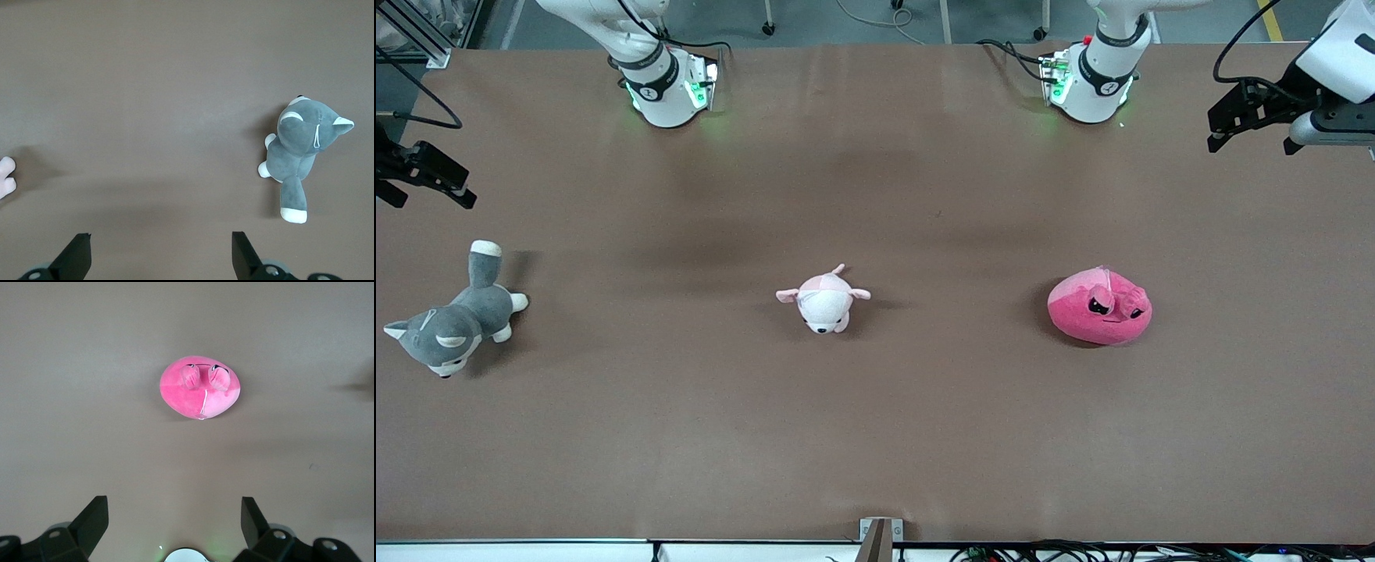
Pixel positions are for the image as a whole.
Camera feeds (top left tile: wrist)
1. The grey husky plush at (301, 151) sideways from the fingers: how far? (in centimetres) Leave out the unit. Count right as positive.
26.9
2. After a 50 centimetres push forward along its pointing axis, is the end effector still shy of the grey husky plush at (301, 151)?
no
